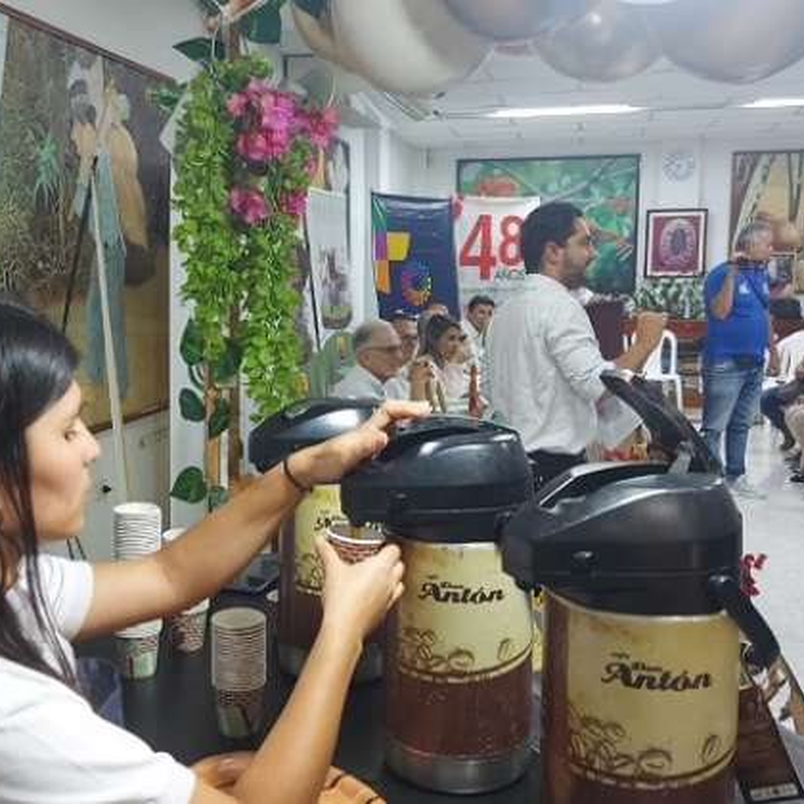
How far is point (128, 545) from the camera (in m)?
1.338
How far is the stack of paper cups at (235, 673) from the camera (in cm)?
111.5
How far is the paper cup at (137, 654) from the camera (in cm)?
127.7
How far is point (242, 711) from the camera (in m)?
1.116
